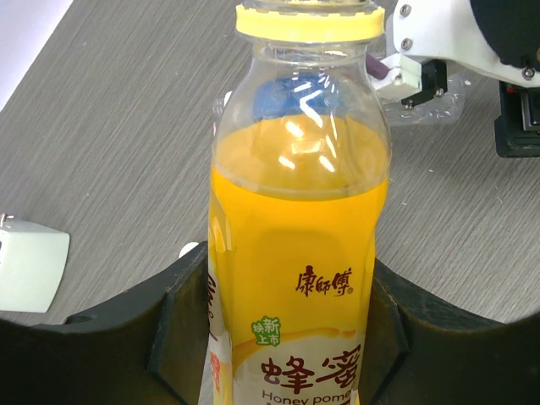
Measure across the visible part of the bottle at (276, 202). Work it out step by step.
Real span ≈ 4.0 cm
Edge pixels: (210, 200), (382, 207)
Span in the image = √((382 - 210)² + (207 - 200)²) = 172 px
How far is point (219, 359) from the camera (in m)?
0.109
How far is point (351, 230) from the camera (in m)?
0.078
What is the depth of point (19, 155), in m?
0.485
